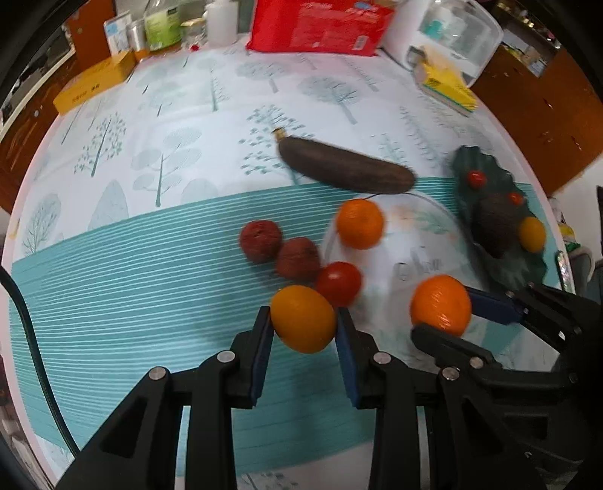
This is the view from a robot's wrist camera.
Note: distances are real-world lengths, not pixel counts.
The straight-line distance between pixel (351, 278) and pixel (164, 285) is 5.4 in.
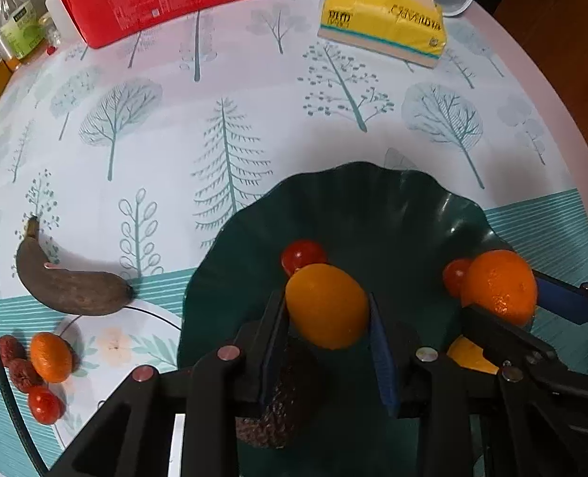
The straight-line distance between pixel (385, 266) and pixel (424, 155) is 4.2 in.
